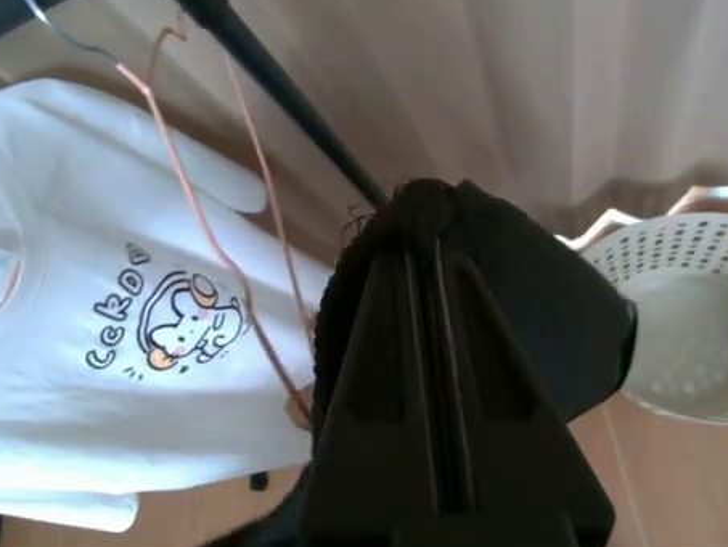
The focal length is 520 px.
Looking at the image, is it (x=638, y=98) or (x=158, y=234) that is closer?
(x=158, y=234)

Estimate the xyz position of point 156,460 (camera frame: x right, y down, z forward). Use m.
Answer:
(-0.279, 0.253, 0.719)

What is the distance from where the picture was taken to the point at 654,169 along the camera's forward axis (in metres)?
1.071

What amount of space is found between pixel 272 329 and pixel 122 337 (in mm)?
284

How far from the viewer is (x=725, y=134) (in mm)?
984

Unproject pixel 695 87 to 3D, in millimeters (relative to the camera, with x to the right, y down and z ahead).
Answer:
(524, -293, 814)

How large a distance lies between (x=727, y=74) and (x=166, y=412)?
1003 millimetres

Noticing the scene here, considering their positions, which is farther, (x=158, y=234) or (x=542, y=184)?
(x=542, y=184)

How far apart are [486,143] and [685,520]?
88.7 centimetres

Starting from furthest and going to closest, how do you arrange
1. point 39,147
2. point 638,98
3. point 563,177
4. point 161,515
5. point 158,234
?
point 161,515
point 563,177
point 638,98
point 158,234
point 39,147

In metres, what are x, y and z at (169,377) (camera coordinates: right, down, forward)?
(-0.288, 0.155, 0.796)

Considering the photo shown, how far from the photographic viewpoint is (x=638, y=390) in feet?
3.831

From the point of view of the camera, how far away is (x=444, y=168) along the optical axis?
0.974 m

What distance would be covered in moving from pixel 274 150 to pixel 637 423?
99.5 centimetres

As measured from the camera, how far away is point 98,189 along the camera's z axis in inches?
24.73

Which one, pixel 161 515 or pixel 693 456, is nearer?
pixel 693 456

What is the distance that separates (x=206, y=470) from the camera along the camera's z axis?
2.625ft

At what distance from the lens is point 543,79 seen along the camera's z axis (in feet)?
2.539

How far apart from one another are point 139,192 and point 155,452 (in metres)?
0.347

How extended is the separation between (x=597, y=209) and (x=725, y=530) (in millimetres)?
737

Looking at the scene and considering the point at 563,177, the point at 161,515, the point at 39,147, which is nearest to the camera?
the point at 39,147

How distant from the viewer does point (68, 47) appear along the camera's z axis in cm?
60.6

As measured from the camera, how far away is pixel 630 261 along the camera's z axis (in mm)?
1139
